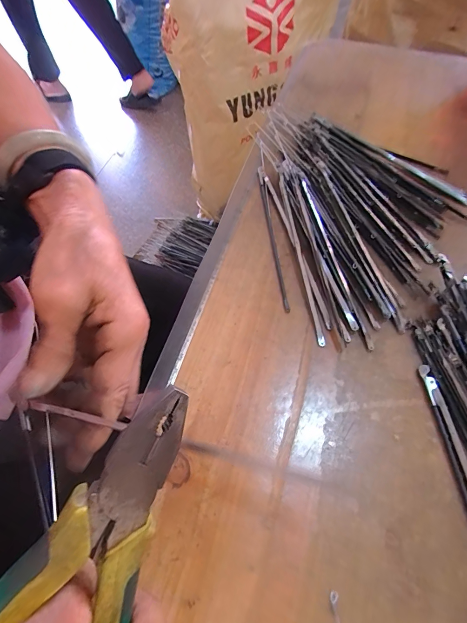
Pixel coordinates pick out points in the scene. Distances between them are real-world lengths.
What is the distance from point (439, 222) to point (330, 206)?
101mm

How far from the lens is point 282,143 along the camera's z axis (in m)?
0.360

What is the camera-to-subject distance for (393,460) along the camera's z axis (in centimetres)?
20.0

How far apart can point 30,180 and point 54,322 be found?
115mm

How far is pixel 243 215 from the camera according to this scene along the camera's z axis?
0.308 meters

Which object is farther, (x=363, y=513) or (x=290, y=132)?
(x=290, y=132)

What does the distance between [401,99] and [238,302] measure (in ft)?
1.461

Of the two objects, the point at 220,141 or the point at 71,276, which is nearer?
the point at 71,276

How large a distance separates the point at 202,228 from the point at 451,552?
34.23 inches

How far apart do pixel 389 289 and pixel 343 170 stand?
14.5 cm

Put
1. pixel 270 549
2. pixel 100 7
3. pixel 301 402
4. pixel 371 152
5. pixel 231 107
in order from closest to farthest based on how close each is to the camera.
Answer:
1. pixel 270 549
2. pixel 301 402
3. pixel 371 152
4. pixel 231 107
5. pixel 100 7

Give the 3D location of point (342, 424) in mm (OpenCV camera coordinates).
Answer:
(71, 74, 213)

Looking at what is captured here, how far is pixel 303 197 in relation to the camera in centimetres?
30.1

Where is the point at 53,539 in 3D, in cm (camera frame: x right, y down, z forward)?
(-5.8, 7.3, 10.5)

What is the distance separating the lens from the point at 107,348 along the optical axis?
0.593 ft

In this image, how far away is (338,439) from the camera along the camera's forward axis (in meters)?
0.207

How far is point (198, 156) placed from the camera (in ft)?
2.941

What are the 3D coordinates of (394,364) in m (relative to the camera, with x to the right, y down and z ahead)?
(0.116, 0.038, 0.234)

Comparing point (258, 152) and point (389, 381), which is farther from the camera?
point (258, 152)

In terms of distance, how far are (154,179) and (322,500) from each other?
4.697ft

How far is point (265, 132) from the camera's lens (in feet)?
1.231

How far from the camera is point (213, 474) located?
0.640 feet

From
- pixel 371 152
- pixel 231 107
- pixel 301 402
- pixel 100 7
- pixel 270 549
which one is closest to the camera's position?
pixel 270 549
